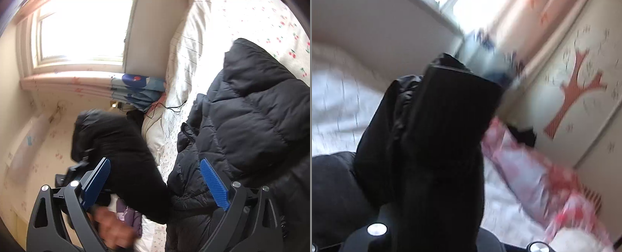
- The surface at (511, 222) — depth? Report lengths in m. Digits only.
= 0.70
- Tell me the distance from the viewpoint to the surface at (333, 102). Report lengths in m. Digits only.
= 0.54
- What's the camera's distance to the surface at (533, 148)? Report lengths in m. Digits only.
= 1.55
